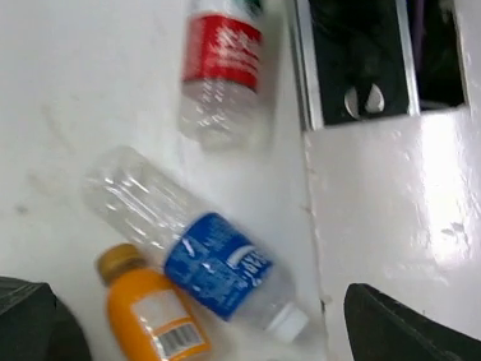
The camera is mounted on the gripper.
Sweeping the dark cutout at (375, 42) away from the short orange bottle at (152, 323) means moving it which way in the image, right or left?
right

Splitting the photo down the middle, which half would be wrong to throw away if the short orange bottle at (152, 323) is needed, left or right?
left

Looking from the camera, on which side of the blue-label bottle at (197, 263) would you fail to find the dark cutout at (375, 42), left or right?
left

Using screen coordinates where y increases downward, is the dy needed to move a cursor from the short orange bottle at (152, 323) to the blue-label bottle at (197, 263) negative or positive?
negative

